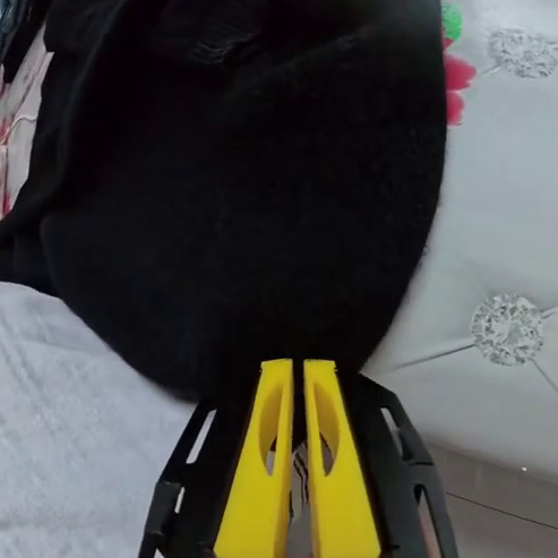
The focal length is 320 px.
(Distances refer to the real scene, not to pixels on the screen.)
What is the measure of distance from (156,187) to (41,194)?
21.1 centimetres

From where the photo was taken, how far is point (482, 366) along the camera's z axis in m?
0.136

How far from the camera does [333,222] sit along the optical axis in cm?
17.1

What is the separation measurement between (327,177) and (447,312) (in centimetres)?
9.5

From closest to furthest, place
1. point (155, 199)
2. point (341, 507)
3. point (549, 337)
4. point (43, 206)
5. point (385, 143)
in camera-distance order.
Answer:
1. point (341, 507)
2. point (549, 337)
3. point (385, 143)
4. point (155, 199)
5. point (43, 206)

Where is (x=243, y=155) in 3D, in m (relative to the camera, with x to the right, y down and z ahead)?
(-0.022, -0.078, 0.197)

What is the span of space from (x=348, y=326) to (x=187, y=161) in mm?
160

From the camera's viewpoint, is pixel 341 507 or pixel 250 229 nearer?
pixel 341 507

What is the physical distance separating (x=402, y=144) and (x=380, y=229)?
0.154 ft

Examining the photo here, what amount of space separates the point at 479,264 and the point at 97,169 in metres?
0.324

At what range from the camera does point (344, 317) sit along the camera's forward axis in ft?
0.560

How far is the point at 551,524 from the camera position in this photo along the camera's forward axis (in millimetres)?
594

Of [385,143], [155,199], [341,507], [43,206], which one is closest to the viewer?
[341,507]

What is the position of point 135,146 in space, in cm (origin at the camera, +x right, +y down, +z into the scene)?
(-12.1, -12.0, 25.6)

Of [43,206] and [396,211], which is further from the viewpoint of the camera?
[43,206]

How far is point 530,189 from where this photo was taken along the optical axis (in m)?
0.126

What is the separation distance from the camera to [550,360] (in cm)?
11.8

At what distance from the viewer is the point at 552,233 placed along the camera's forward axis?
0.393 ft

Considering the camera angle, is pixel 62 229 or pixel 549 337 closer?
pixel 549 337

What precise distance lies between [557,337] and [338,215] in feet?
0.417

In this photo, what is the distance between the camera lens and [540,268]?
0.402 ft

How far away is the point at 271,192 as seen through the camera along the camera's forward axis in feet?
0.616

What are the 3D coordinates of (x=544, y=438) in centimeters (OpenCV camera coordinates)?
(14.6, 7.5, 11.9)
